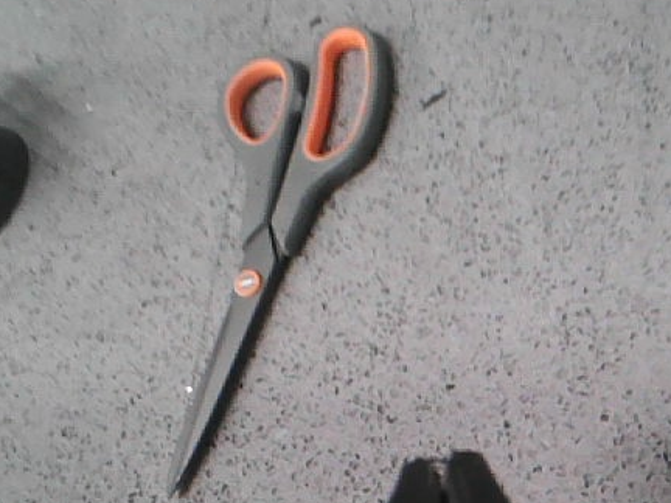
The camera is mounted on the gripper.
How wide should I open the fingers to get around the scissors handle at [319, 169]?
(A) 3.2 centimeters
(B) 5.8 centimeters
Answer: A
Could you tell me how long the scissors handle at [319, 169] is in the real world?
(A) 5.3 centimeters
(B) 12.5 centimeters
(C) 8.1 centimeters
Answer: C
